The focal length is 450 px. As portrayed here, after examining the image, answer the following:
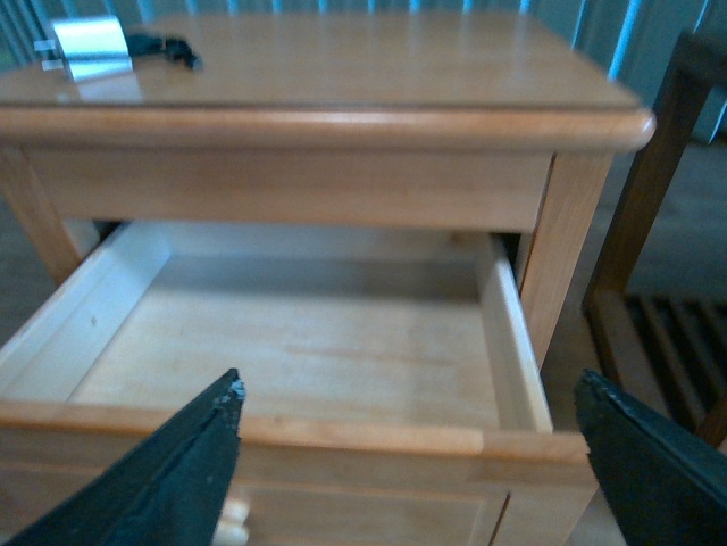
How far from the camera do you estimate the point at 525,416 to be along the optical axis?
26.4 cm

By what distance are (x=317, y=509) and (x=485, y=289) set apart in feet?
0.773

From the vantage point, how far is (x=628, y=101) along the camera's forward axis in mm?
276

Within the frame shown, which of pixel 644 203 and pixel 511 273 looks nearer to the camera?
pixel 511 273

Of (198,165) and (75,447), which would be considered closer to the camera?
(75,447)

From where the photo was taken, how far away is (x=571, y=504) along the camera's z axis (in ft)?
0.723

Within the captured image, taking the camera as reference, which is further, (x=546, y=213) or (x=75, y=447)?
(x=546, y=213)

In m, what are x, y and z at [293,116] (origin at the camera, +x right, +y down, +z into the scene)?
(-0.043, -0.099, 0.277)

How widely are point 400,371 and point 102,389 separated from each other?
23.9cm

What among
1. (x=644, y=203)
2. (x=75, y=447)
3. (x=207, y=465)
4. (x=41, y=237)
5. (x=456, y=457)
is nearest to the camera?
(x=207, y=465)

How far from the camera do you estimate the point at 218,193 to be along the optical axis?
0.326 meters

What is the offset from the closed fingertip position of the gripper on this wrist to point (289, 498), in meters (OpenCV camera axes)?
(-0.047, 0.093, 0.136)

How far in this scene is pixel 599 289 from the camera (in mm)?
806

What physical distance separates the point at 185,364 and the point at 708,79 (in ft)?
2.069

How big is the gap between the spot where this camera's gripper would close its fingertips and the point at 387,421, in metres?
0.248

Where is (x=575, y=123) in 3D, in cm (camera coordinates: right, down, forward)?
(12.5, -9.2, 26.6)

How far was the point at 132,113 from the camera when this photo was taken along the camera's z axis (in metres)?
0.286

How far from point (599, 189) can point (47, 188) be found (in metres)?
0.398

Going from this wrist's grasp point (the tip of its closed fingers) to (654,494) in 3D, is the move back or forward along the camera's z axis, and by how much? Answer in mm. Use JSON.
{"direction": "back", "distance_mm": 26}

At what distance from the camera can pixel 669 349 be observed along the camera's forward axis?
2.258 ft

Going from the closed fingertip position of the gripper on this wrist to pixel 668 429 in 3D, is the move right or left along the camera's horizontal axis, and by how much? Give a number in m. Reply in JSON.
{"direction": "right", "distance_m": 0.045}

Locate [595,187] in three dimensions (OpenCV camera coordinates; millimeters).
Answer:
(154, -61, 299)

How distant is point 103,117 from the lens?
0.287 meters

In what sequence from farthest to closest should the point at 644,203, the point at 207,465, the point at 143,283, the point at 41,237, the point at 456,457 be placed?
the point at 644,203 → the point at 143,283 → the point at 41,237 → the point at 456,457 → the point at 207,465

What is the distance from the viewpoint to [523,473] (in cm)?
20.6

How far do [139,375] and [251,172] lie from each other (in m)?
0.197

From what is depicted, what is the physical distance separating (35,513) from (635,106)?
446 mm
